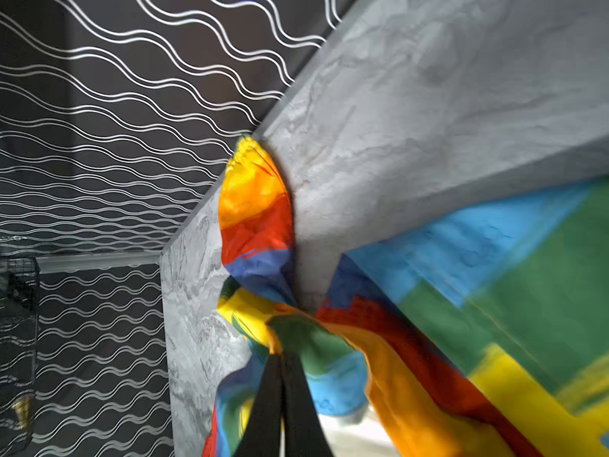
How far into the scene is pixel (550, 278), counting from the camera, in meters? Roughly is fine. The depth is 0.14 m.
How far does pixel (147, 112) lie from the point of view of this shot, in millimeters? About 321 mm from the camera.
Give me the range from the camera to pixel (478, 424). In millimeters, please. That's 157 mm.
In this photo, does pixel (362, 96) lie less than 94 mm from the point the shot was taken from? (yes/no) no
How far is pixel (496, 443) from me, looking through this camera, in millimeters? Looks like 151 mm.
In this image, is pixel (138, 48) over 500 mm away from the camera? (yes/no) no
